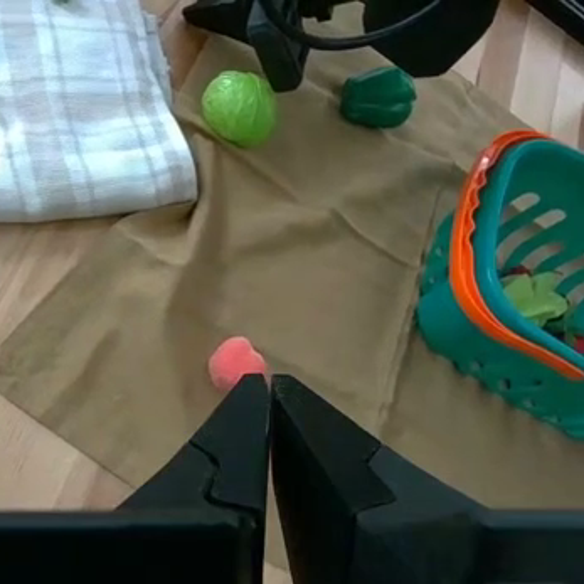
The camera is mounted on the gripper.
Operator: Does the light-green ball measure under 2 cm across?
[1] No
[2] Yes
Robot: [1]
Operator: To land on the tan cloth at (281, 263), should the light-green ball move up or down on screen?
[1] down
[2] up
Robot: [1]
